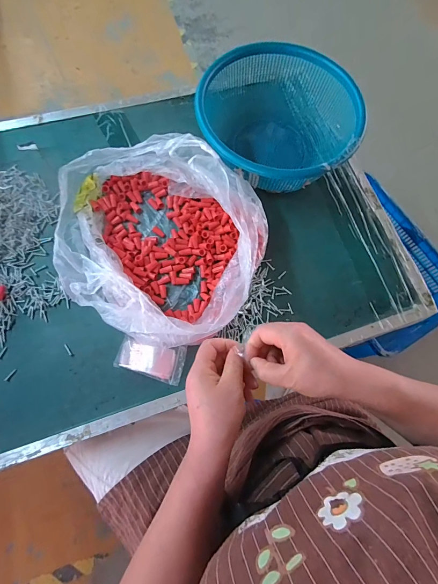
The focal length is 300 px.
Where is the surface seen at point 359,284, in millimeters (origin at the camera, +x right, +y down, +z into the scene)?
(250, -14, 536)

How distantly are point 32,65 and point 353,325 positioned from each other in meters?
2.067

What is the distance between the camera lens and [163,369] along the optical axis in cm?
46.9

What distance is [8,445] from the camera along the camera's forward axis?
0.437m

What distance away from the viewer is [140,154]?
0.522m

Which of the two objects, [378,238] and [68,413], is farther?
[378,238]

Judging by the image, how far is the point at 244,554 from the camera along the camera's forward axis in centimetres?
21.0

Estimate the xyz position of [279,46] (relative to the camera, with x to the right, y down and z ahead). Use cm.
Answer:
(10.9, -43.9, 54.0)

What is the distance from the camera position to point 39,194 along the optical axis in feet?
1.800

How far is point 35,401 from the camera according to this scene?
0.451 metres

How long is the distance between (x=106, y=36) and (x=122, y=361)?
7.108 feet

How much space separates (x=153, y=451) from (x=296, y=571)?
33.8 centimetres

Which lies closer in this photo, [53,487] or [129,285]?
[129,285]

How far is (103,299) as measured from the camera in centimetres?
46.9

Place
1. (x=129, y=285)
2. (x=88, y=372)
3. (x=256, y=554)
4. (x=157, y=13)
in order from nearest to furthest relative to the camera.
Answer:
(x=256, y=554) → (x=129, y=285) → (x=88, y=372) → (x=157, y=13)

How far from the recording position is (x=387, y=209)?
3.662 ft

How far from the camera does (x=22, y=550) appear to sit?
101.5cm

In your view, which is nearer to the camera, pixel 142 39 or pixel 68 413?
pixel 68 413

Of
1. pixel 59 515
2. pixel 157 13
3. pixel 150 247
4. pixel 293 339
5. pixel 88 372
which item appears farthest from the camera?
pixel 157 13

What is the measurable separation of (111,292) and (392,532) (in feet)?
1.340

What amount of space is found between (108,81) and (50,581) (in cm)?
213.0

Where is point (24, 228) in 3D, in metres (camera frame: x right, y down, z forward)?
(-0.333, -0.109, 0.518)

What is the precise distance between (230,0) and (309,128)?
2.014 meters
